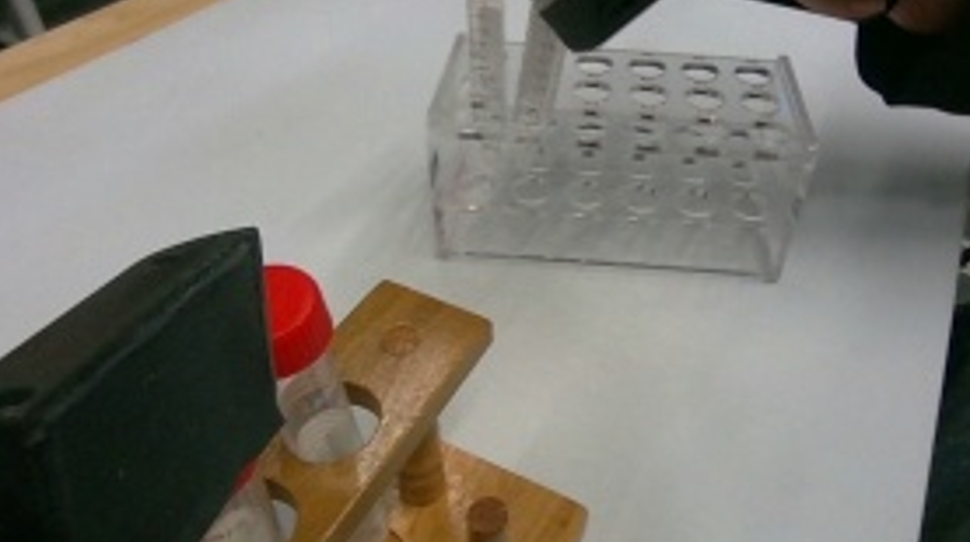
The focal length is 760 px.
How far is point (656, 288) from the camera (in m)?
0.34
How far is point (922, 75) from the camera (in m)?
0.31
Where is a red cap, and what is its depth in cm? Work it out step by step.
Location: (302, 326)
Opposite edges: (294, 268), (304, 365)
Apparent size = sqrt((304 - 294)^2 + (365 - 268)^2) = 98 px
Actual size: about 1.9 cm
Depth = focal length * actual size / apparent size = 760 * 1.9 / 98 = 14.7 cm
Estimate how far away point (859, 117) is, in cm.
45.3
